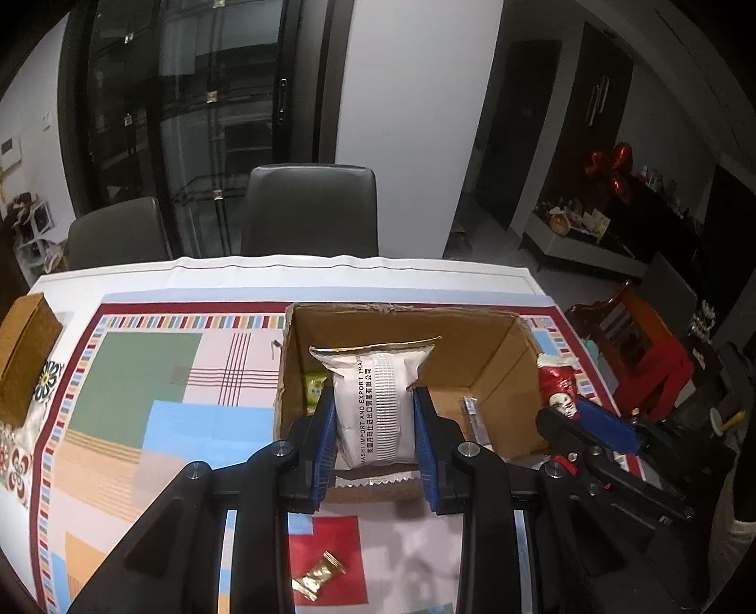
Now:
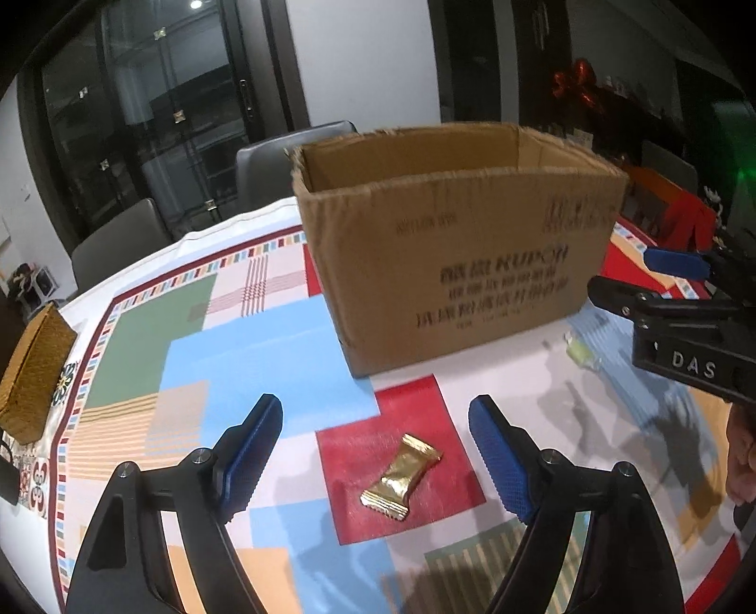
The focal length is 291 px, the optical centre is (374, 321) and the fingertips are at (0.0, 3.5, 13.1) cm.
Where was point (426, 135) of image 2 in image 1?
[417, 317]
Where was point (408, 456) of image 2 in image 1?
[324, 567]
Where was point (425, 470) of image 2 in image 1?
[333, 578]
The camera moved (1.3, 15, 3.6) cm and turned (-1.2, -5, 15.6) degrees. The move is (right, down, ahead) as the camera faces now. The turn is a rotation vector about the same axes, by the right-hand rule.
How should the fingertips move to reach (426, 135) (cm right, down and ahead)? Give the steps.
Same point in image 1: (417, 317)
Lens distortion: too large to triangulate
Depth by eye ~ 22.9 cm
Right of the camera ~ 4.8 cm
Down from the camera ~ -17.3 cm
From the fingertips = (right, down, depth) - fingertips = (4.8, -17.3, 22.9) - (0.0, 3.5, 13.1) = (4.8, -20.8, 9.8) cm
Between the fingers? no
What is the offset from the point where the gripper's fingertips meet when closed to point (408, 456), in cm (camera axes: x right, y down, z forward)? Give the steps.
Same point in image 1: (324, 567)
Lens distortion: too large to triangulate
Depth by eye ~ 17.4 cm
Right of the camera ~ 2.2 cm
Down from the camera ~ 8.8 cm
From the fingertips = (right, down, depth) - fingertips = (2.2, 8.8, 17.4) - (0.0, 3.5, 13.1) = (2.2, 5.3, 4.3) cm
Between the fingers? no
